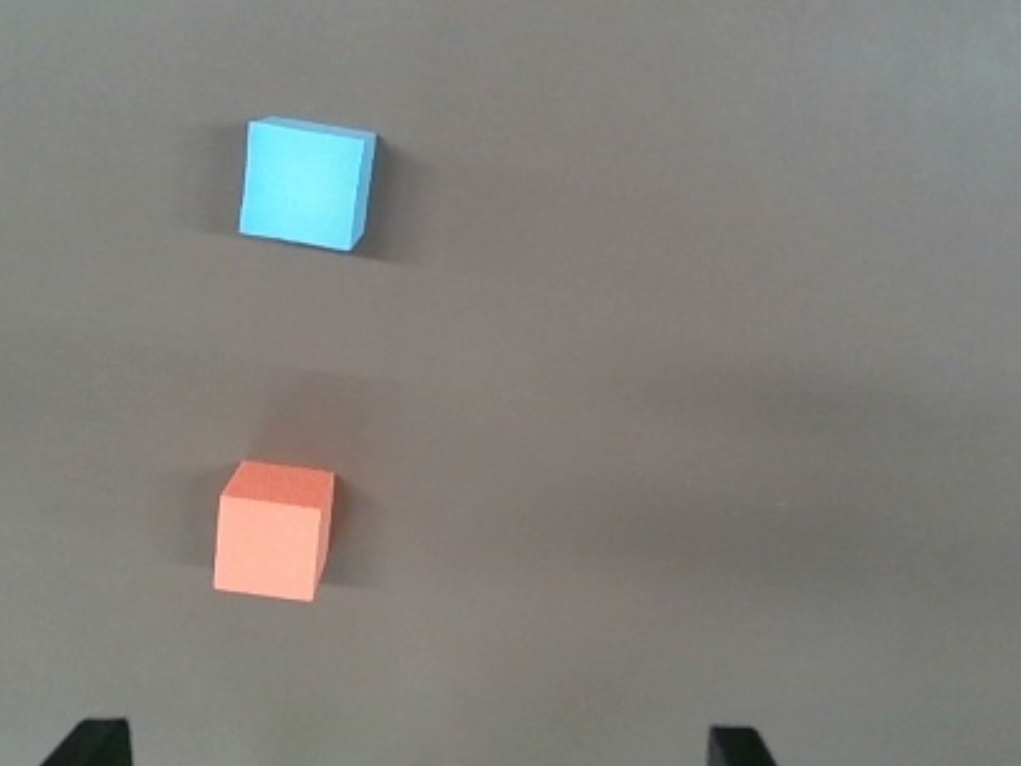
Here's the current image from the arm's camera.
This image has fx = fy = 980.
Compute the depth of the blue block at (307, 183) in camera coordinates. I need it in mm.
~515 millimeters
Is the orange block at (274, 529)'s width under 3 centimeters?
No
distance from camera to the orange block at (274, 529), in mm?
~579 millimeters
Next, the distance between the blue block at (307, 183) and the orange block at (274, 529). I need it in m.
~0.204 meters
